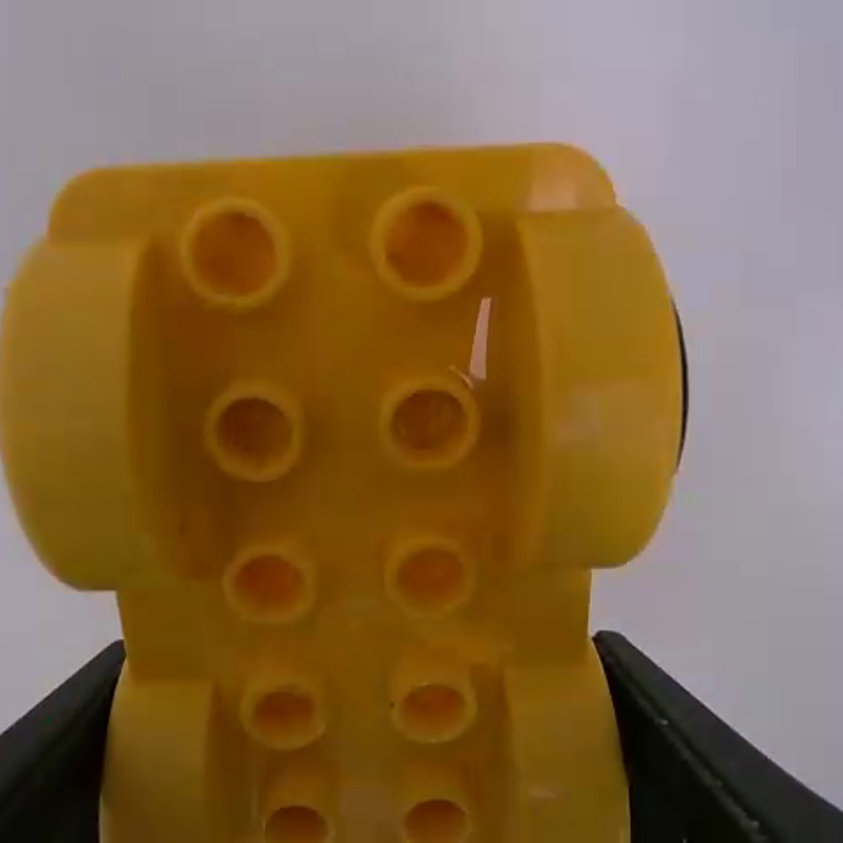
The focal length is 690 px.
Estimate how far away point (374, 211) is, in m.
0.064
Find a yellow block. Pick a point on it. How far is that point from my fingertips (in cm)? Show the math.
Where the fingertips would meet: at (364, 676), depth ~ 9.5 cm
Yellow block: at (332, 413), depth ~ 6.7 cm
Forward = object depth - fingertip depth = 6.7 - 9.5 = -2.8 cm
Right of the fingertips ~ -0.3 cm
Down from the fingertips ~ -3.6 cm
Total distance = sqrt(forward**2 + right**2 + down**2) = sqrt((-2.8)**2 + (-0.3)**2 + (-3.6)**2) = 4.6 cm
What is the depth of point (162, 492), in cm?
6.3
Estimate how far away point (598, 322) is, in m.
0.058
